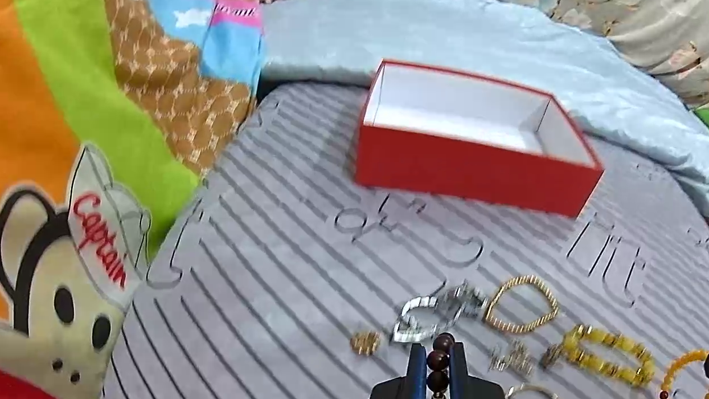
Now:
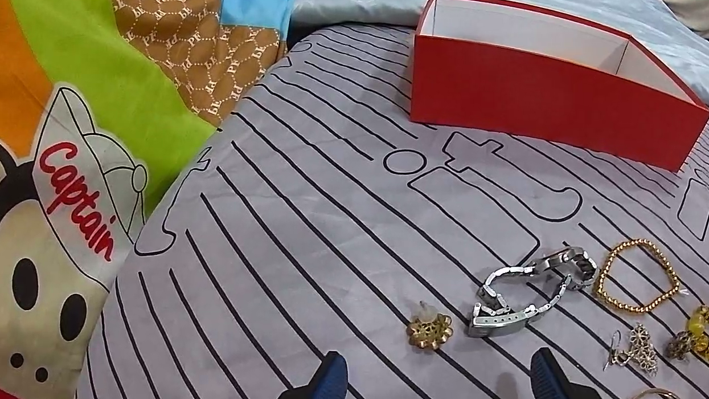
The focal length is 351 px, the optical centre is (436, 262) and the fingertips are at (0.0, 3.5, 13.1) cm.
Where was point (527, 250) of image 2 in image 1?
[436, 287]
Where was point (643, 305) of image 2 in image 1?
[524, 326]
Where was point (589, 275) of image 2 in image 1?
[480, 304]
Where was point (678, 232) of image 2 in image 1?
[566, 268]
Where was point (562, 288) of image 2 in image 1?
[457, 314]
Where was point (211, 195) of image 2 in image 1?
[207, 241]
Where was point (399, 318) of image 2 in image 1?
[345, 334]
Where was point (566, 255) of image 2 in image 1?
[461, 291]
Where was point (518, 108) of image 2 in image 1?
[440, 176]
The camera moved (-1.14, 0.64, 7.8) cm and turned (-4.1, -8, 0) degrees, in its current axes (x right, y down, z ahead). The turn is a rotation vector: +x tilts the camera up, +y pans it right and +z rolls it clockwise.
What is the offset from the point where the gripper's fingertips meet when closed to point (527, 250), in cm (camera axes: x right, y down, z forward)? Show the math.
In image 1: (436, 287)
Lens distortion: small
Without the rotation = (436, 287) rotated by (4.1, 8, 0) degrees = (485, 262)
Parallax in x = 485 − 527 = -42 px
Pixels from centre = 485 − 436 = 49 px
Depth = (focal length × move right − pixels from centre × move ahead) / parallax = (351 × (-1.14) − 49 × 7.8) / (-42) = (-400.14 − 382.2) / (-42) = -782.34 / (-42) = 18.6 cm
Right of the camera = (x − centre x) × depth / focal length = (527 − 436) × 18.6 / 351 = 4.8 cm
Down from the camera = (y − centre y) × depth / focal length = (250 − 262) × 18.6 / 351 = -0.6 cm
Offset = (right, down, depth) − fingertips = (4.8, -0.6, 18.6) − (0.0, 3.5, 13.1) = (4.8, -4.1, 5.5) cm
Between the fingers? no
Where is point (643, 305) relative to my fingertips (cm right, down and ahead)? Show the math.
In image 1: (524, 326)
Lens distortion: too large to triangulate
Depth ≈ 16.5 cm
Right of the camera ≈ 11.2 cm
Down from the camera ≈ 2.3 cm
Offset = (right, down, depth) − fingertips = (11.2, 2.3, 16.5) − (0.0, 3.5, 13.1) = (11.2, -1.2, 3.4) cm
Between the fingers? no
